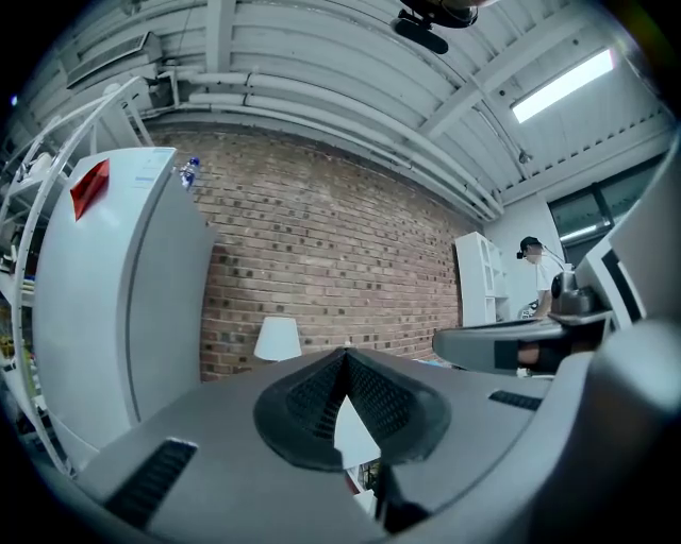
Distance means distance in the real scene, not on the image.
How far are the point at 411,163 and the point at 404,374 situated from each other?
174.2 centimetres

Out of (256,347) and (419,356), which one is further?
(419,356)

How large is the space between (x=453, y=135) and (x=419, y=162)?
0.611 m

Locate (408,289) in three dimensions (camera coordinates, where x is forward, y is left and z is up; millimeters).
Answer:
(1165, -495, -161)

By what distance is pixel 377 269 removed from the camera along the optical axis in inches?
42.99

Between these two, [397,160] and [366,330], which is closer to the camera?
[366,330]

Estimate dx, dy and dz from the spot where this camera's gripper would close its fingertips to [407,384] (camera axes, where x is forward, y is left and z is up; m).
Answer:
(-0.052, -0.020, 0.004)

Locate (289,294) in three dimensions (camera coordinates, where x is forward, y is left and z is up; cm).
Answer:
(84.2, 28.4, -14.4)

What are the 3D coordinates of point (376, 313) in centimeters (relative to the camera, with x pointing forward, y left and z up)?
(102.0, -22.0, -29.9)

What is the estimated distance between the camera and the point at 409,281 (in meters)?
1.186

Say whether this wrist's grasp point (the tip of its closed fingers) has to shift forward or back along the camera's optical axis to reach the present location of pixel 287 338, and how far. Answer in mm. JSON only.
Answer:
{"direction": "forward", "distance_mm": 513}

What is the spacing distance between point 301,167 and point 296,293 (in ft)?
2.905

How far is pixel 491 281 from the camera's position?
1.272 metres

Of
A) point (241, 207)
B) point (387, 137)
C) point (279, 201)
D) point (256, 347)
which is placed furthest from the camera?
point (387, 137)

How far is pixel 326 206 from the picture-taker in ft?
3.404

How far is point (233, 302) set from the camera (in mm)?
722

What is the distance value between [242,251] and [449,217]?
2.064m

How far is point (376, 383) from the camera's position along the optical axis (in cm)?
7.3

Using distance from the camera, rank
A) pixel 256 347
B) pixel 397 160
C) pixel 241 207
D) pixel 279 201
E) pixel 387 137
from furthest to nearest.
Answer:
pixel 397 160, pixel 387 137, pixel 279 201, pixel 241 207, pixel 256 347

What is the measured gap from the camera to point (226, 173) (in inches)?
32.05

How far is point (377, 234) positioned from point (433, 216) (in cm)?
83.1

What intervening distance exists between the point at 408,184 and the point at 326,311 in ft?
4.744

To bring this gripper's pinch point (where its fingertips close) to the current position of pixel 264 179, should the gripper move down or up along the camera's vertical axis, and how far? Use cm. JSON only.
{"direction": "up", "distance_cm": 63.5}

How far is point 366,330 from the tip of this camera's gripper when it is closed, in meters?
0.937

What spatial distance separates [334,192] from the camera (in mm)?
1086

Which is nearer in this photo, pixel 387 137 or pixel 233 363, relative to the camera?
pixel 233 363

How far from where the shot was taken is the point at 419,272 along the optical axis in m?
1.252
